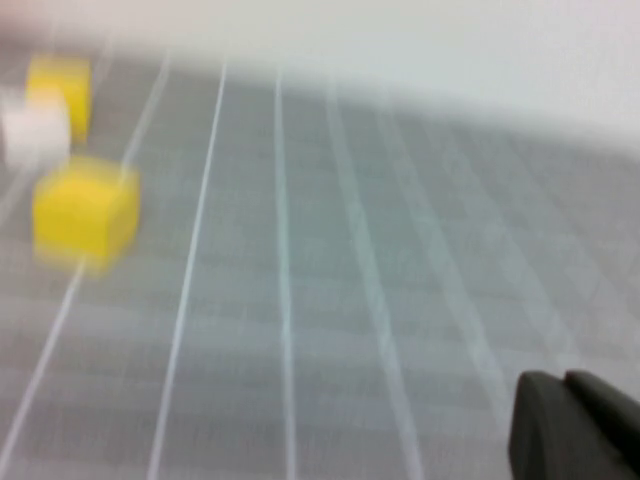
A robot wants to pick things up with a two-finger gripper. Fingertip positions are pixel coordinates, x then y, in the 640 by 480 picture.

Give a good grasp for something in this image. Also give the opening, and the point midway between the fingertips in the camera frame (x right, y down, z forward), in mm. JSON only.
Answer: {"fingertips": [[29, 220], [144, 254]], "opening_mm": 59, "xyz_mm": [-114, -8, 301]}

